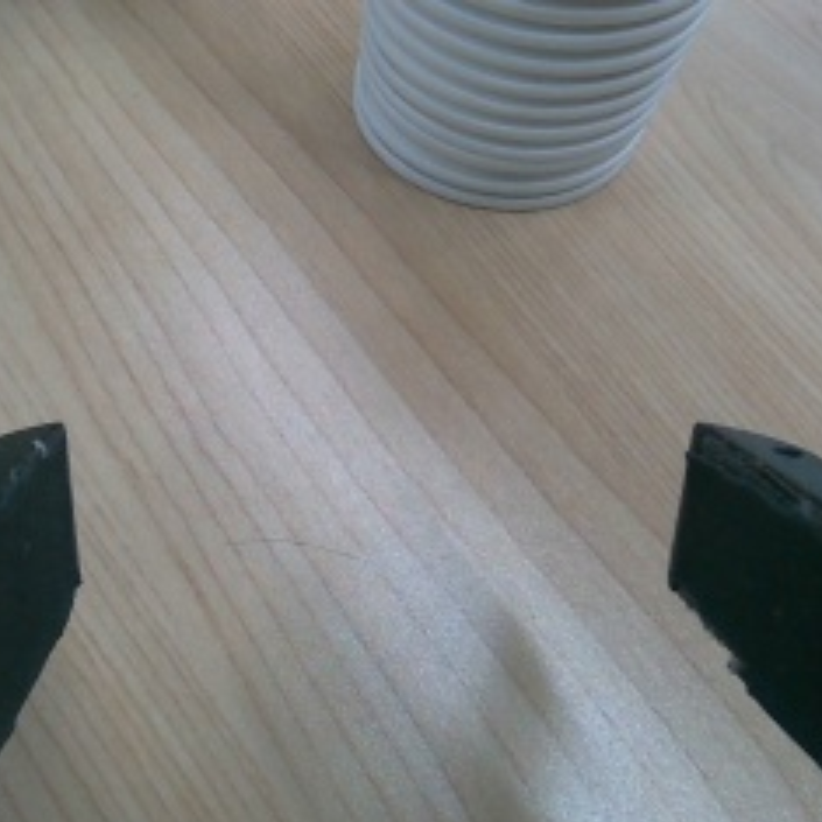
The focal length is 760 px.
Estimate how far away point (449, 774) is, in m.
0.122
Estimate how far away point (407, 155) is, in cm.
17.7
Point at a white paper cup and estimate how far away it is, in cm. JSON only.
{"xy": [512, 89], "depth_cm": 15.0}
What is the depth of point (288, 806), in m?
0.119
